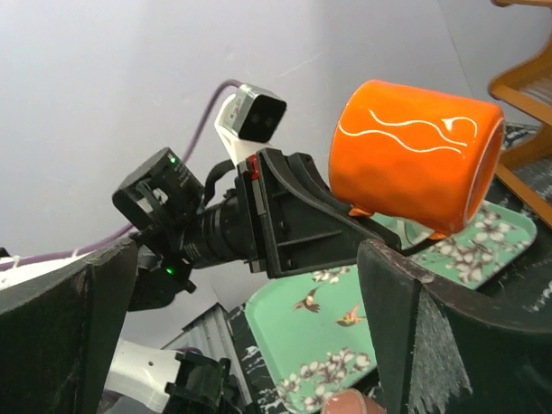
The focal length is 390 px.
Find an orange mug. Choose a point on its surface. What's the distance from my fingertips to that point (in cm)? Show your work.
Where the fingertips would meet: at (245, 247), depth ≈ 14.9 cm
Orange mug: at (416, 149), depth ≈ 22.3 cm
Ahead = object depth − fingertip depth = 22.3 − 14.9 = 7.4 cm
Right of the fingertips ≈ 9.3 cm
Down from the fingertips ≈ -4.7 cm
Straight-line distance = √(ahead² + right² + down²) = √(7.4² + 9.3² + (-4.7)²) = 12.8 cm
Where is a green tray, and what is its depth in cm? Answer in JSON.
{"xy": [304, 312], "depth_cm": 68.9}
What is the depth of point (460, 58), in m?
0.844
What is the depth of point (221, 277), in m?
0.833
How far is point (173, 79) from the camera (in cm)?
69.1
